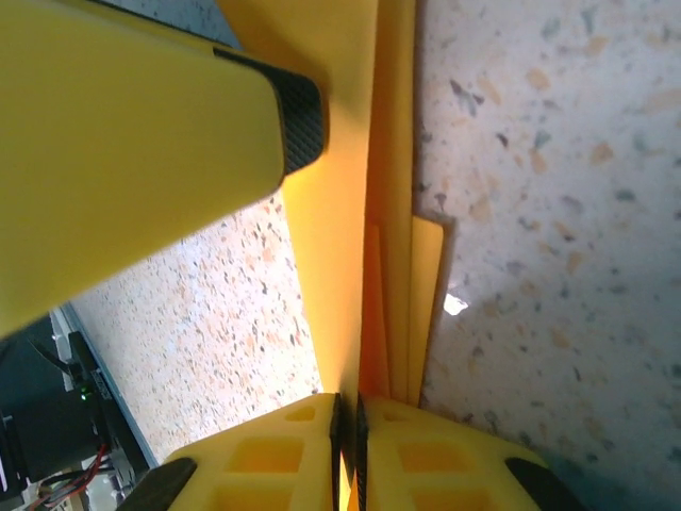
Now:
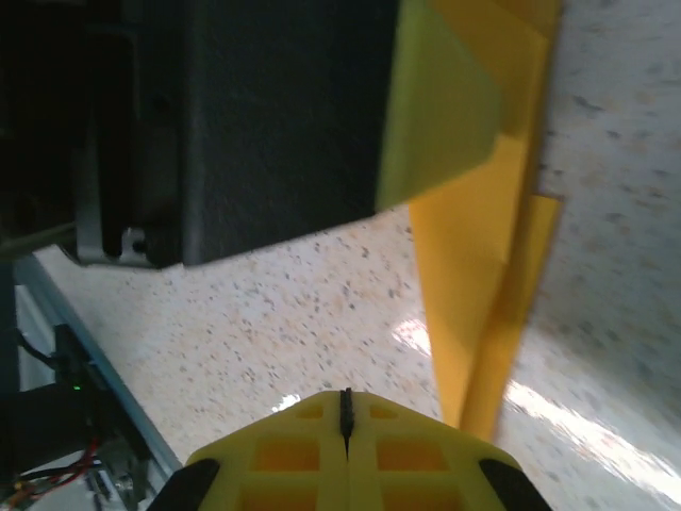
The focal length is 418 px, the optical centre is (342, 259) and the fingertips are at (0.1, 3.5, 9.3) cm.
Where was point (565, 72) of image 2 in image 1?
[435, 45]
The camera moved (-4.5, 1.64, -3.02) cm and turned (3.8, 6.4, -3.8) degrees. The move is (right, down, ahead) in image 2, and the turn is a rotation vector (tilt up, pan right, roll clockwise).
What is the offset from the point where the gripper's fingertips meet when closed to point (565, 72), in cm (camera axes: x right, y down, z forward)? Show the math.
Match in image 1: (435, 45)
Lens distortion: small
Without the rotation = (435, 45) rotated by (-3.8, -6.4, 3.8) degrees = (397, 87)
Shift in x = 397 - 565 = -168 px
Pixels from centre = 397 - 342 = 55 px
Depth = (focal length · move right - pixels from centre · move ahead) / shift = (418 · (-4.5) - 55 · (-3.02)) / (-168) = (-1881 - (-166.1)) / (-168) = -1714.9 / (-168) = 10.2 cm
Right of the camera = (x - centre x) · depth / focal length = (565 - 342) · 10.2 / 418 = 5.4 cm
Down from the camera = (y - centre y) · depth / focal length = (72 - 259) · 10.2 / 418 = -4.6 cm
Offset = (right, down, depth) - fingertips = (5.4, -4.6, 10.2) - (0.1, 3.5, 9.3) = (5.3, -8.1, 0.9) cm
Between the fingers? no
